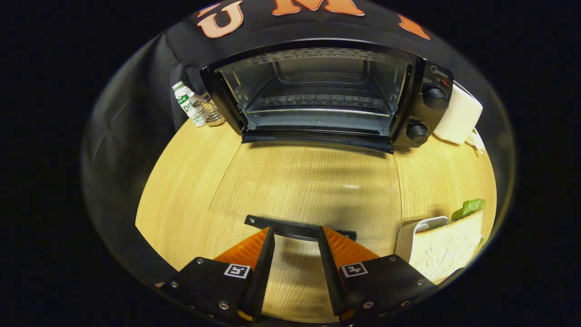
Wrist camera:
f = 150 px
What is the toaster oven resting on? A light wooden table
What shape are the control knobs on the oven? The knobs are round.
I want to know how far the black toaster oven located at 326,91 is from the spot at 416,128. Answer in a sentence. Taking depth into account, the black toaster oven located at 326,91 and the spot at 416,128 are 0.219 m apart.
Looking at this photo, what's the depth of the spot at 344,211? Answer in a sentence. From where the picture was taken, the spot at 344,211 is about 0.202 m away.
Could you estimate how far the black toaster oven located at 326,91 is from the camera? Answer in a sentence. The z-distance from the camera to the black toaster oven located at 326,91 is 0.290 m.
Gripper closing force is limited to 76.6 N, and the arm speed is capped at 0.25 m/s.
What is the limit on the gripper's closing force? 76.6 N
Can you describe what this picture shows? A fisheye view from a gripper with black and orange fingers shows a black toaster oven with its door open on a wooden table, with bottles and some white items around it.
